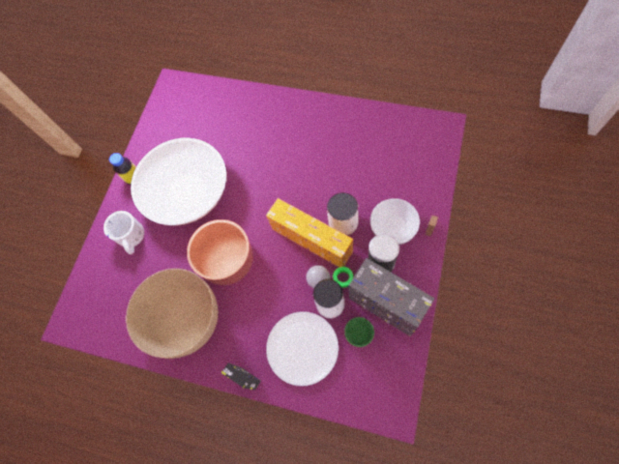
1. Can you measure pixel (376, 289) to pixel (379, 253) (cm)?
8.5 cm
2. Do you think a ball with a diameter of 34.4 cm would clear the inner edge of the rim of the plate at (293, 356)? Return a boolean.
false
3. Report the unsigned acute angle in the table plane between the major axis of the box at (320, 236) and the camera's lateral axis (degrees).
32°
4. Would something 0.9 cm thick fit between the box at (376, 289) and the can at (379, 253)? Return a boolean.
true
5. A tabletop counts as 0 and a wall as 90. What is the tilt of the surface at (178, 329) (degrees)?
0°
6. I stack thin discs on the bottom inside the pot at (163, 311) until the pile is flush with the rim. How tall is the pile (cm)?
10.0 cm
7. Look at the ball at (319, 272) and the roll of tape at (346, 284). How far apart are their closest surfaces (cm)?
1.0 cm
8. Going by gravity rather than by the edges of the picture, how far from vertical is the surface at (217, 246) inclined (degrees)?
90°
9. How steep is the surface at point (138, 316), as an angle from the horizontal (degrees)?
78°
